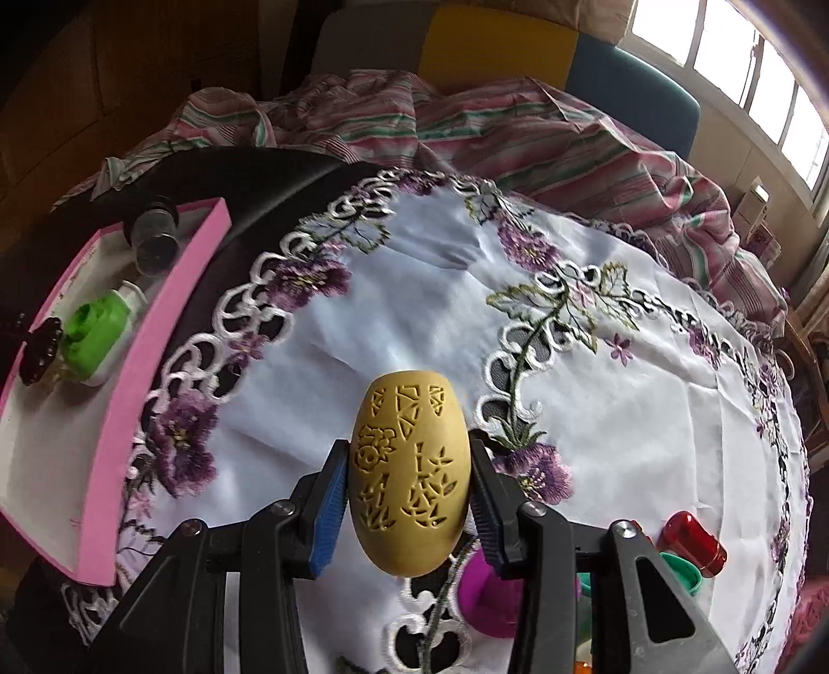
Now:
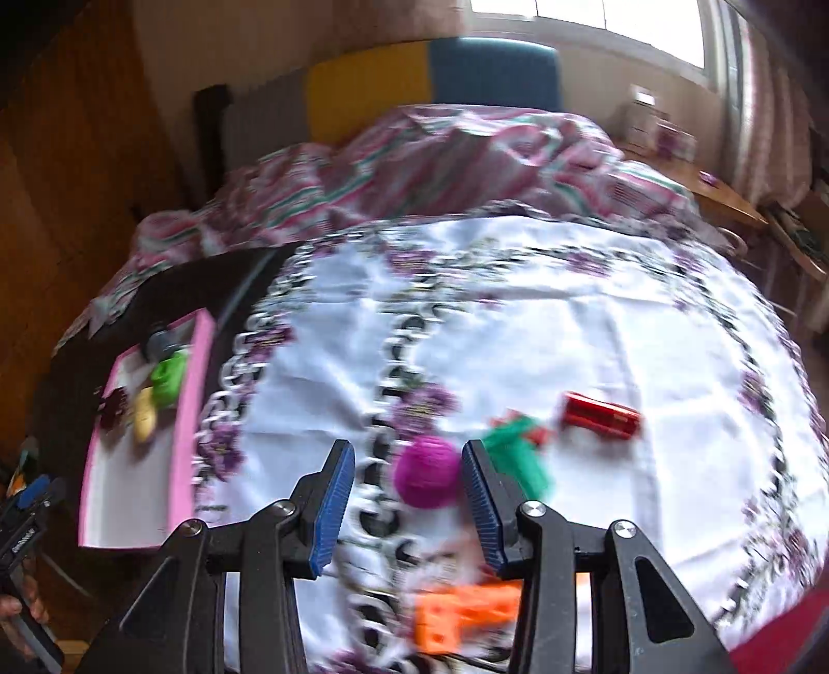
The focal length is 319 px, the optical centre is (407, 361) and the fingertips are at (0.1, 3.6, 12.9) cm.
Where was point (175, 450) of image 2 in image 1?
[114, 405]
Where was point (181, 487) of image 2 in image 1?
[108, 471]
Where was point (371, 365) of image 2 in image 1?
[460, 381]
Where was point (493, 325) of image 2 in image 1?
[620, 384]
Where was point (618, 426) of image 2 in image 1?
[709, 565]
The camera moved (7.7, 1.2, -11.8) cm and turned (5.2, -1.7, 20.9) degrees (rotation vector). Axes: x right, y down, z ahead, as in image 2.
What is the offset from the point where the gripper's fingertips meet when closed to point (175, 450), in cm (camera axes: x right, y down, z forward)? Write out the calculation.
Match in image 1: (114, 405)
Lens distortion: too large to triangulate
Depth by eye: about 22.0 cm
Right of the camera: about -20.6 cm
Down from the camera: about 7.9 cm
Offset = (right, down, depth) - fingertips = (-20.6, 7.9, 22.0) - (0.1, 3.6, 12.9) = (-20.7, 4.3, 9.1) cm
Would closing now pinch that exact spot? no
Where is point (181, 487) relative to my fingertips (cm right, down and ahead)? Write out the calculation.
Match in image 1: (108, 471)
Lens distortion: too large to triangulate
Depth by eye: about 20.8 cm
Right of the camera: about -19.6 cm
Down from the camera: about 10.9 cm
Offset = (right, down, depth) - fingertips = (-19.6, 10.9, 20.8) - (0.1, 3.6, 12.9) = (-19.7, 7.3, 7.9) cm
Would closing now pinch that exact spot? no
